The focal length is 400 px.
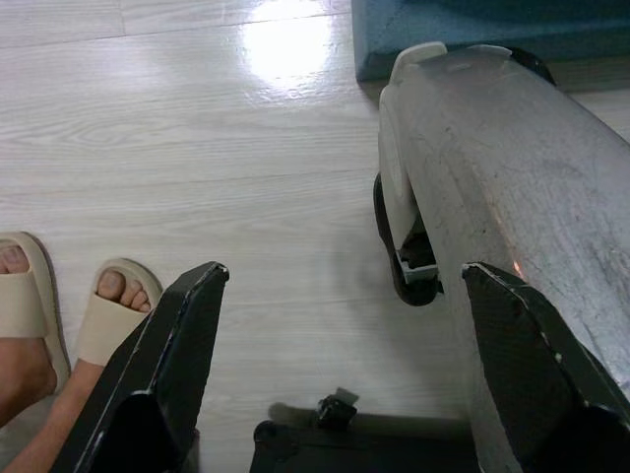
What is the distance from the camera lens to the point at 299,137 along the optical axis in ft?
1.749

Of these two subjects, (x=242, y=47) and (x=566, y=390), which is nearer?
(x=566, y=390)

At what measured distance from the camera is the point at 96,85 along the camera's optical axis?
539 mm

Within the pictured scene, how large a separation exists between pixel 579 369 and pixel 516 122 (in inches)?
3.84

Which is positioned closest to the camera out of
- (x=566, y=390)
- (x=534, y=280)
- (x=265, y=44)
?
(x=566, y=390)

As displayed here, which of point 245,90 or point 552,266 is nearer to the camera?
point 552,266

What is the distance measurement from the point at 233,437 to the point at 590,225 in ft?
2.155

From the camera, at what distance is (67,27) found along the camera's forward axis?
1.730ft

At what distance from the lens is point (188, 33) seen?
1.713 ft

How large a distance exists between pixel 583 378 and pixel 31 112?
26.79 inches

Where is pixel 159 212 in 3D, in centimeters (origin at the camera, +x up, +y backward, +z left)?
(3.2, -56.5, 22.4)

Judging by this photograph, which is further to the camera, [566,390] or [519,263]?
[519,263]

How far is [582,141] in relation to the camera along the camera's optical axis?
12.9 centimetres

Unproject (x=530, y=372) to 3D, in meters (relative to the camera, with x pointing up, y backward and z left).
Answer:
(-0.027, -0.077, -0.041)

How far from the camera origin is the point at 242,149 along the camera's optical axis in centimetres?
54.2

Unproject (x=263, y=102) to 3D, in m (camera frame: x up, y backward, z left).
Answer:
(0.174, -0.528, 0.073)

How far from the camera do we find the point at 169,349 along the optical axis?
0.237 ft

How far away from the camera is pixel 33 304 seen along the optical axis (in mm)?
582

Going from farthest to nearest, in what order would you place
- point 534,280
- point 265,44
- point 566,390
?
point 265,44 → point 534,280 → point 566,390

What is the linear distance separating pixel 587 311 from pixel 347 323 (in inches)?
19.99

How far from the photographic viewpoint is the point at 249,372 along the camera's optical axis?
614 millimetres

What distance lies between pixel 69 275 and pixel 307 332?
363 mm

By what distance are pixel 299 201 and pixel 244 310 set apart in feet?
0.601
